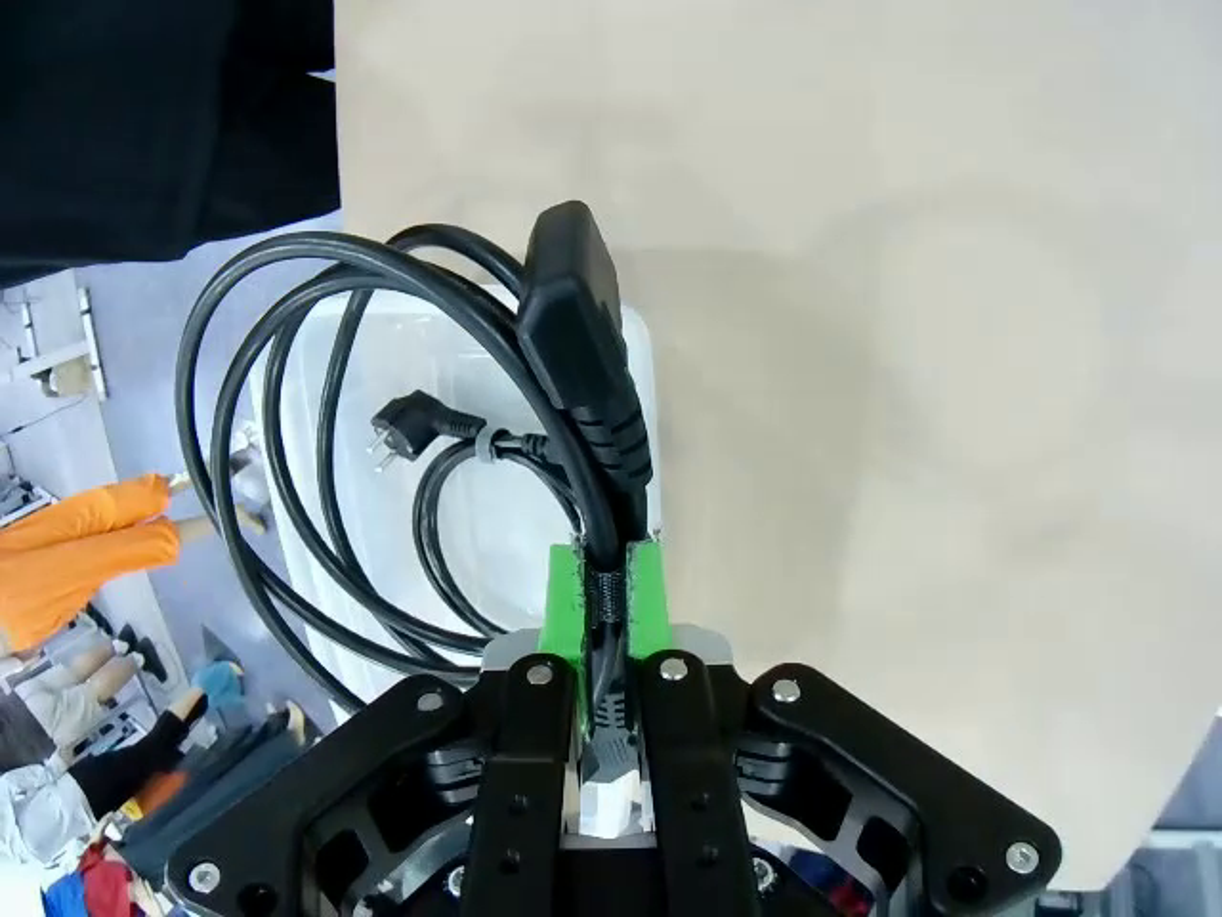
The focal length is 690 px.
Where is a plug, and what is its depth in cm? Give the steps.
Pixel: (413, 419)
Edge pixels: (411, 393), (430, 444)
Apparent size = √((430 − 411)² + (444 − 393)²) = 54 px
Actual size ≈ 3.2 cm
Depth = focal length × actual size ÷ apparent size = 690 × 3.2 ÷ 54 = 40.9 cm
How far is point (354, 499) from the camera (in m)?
0.42
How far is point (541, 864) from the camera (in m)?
0.07
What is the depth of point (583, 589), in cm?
13.7
